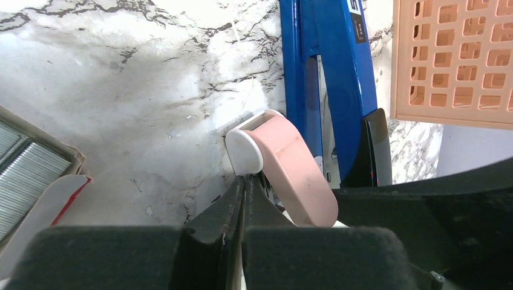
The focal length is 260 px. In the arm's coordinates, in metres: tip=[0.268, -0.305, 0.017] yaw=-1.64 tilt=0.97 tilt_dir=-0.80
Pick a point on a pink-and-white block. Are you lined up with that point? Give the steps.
Pink-and-white block: pixel (284, 168)
Spot straight below the gripper: (246, 181)
Gap right in the picture ≈ -0.003 m
Gap up in the picture ≈ 0.014 m
Picture right, in the arm's axes = (cos(yaw), sin(yaw)) = (cos(-1.64), sin(-1.64)) = (-0.069, -0.998)
Picture up, in the arm's axes = (-sin(yaw), cos(yaw)) = (0.998, -0.069)
Move = gap right · picture right + gap up · picture up = -0.003 · (-0.069, -0.998) + 0.014 · (0.998, -0.069) = (0.014, 0.002) m
New position = tip + move = (0.268, -0.305) + (0.014, 0.002) = (0.282, -0.303) m
Length of the move = √(0.014² + 0.002²) = 0.014 m
Lined up (within 0.02 m)? 0.014 < 0.02, so yes
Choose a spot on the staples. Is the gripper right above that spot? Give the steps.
Staples: pixel (23, 175)
Spot straight below the gripper: (246, 181)
Gap right in the picture ≈ -0.092 m
Gap up in the picture ≈ 0.023 m
Picture right, in the arm's axes = (cos(yaw), sin(yaw)) = (cos(-1.64), sin(-1.64)) = (-0.069, -0.998)
Picture up, in the arm's axes = (-sin(yaw), cos(yaw)) = (0.998, -0.069)
Move = gap right · picture right + gap up · picture up = -0.092 · (-0.069, -0.998) + 0.023 · (0.998, -0.069) = (0.029, 0.090) m
New position = tip + move = (0.268, -0.305) + (0.029, 0.090) = (0.297, -0.215) m
Length of the move = √(0.029² + 0.090²) = 0.095 m
Lined up (within 0.02 m)? 0.095 ≥ 0.02, so no
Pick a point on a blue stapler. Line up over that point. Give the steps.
Blue stapler: pixel (330, 78)
Spot straight below the gripper: (246, 181)
Gap right in the picture ≈ 0.042 m
Gap up in the picture ≈ 0.057 m
Picture right, in the arm's axes = (cos(yaw), sin(yaw)) = (cos(-1.64), sin(-1.64)) = (-0.069, -0.998)
Picture up, in the arm's axes = (-sin(yaw), cos(yaw)) = (0.998, -0.069)
Move = gap right · picture right + gap up · picture up = 0.042 · (-0.069, -0.998) + 0.057 · (0.998, -0.069) = (0.054, -0.046) m
New position = tip + move = (0.268, -0.305) + (0.054, -0.046) = (0.322, -0.351) m
Length of the move = √(0.054² + (-0.046)²) = 0.071 m
Already lined up (within 0.02 m)? 0.071 ≥ 0.02, so no
